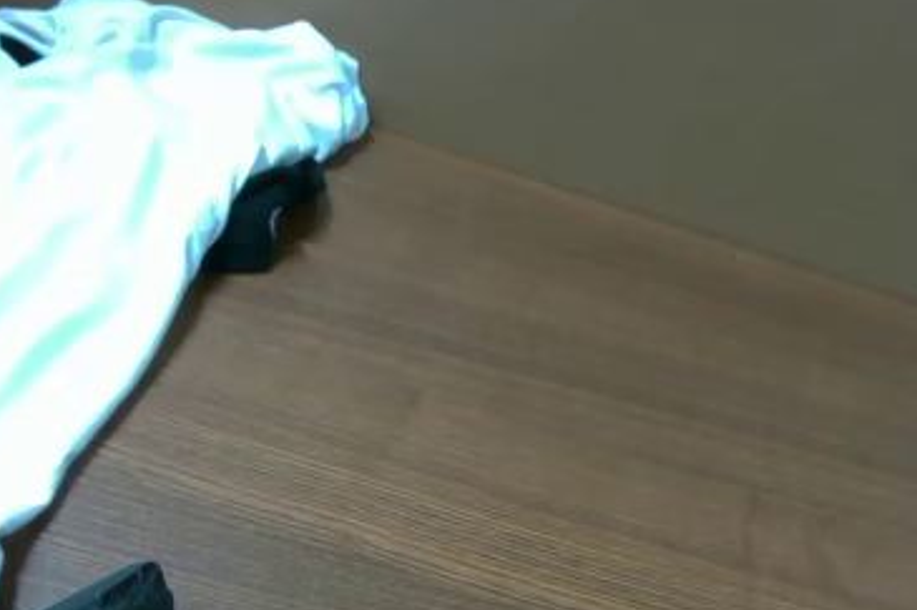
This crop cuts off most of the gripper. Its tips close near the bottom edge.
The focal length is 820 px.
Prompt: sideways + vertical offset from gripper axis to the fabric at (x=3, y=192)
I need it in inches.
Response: 10.3 inches to the left; 1.5 inches down

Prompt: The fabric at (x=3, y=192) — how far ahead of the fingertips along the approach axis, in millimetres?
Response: around 283 millimetres

